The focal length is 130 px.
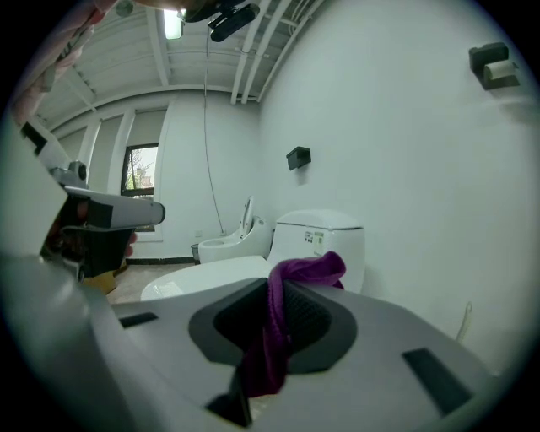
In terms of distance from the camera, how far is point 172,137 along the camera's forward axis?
1.39 m

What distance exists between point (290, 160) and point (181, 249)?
1754 millimetres

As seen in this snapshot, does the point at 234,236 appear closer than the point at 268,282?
No

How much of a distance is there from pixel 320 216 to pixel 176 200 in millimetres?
1833

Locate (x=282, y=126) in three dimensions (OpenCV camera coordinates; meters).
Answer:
(0.085, -0.940, 1.188)

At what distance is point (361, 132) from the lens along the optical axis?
47.8 centimetres

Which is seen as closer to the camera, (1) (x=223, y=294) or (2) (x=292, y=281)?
(1) (x=223, y=294)

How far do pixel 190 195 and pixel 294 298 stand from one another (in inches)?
74.72

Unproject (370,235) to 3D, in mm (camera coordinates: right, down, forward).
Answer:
(441, 94, 496)

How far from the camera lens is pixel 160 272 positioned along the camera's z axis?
1.13 meters

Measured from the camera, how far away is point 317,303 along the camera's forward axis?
62 millimetres

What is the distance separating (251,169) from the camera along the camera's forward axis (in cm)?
185.8

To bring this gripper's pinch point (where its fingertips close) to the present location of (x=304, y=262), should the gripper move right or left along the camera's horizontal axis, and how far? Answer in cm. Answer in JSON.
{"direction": "right", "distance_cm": 3.3}

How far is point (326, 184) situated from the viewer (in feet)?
2.44

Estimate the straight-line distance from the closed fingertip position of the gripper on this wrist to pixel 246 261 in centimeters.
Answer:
45.9

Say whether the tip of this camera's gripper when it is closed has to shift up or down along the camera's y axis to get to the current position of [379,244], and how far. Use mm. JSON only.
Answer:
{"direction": "down", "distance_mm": 74}

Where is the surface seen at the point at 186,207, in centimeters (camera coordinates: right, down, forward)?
(-120.0, -11.2, 152.4)

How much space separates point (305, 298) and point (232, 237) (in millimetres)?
1330

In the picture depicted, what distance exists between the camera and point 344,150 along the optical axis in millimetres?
589

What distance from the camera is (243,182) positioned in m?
1.82

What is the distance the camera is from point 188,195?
153.3 centimetres

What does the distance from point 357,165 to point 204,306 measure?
71.7 centimetres

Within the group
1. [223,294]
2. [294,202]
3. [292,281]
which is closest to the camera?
[223,294]

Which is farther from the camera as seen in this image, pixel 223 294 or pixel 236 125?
pixel 236 125

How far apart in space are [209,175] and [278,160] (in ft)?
3.29

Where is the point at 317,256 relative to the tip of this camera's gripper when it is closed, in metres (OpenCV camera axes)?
(0.138, 0.070, 0.257)

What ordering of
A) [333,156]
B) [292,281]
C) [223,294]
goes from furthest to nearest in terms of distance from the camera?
1. [333,156]
2. [292,281]
3. [223,294]
